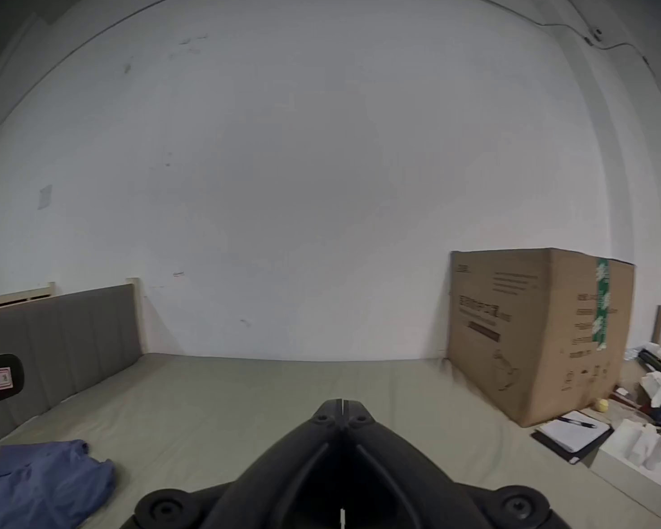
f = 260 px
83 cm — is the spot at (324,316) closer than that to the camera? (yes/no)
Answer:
no
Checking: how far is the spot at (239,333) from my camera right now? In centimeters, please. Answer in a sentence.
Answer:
The camera is 109.3 cm from the spot at (239,333).
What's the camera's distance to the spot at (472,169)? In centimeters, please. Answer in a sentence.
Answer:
The spot at (472,169) sits about 107.5 cm away.
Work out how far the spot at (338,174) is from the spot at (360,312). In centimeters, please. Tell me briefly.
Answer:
Straight line: 61.1 cm.
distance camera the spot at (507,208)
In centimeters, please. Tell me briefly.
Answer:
Roughly 106.8 cm.
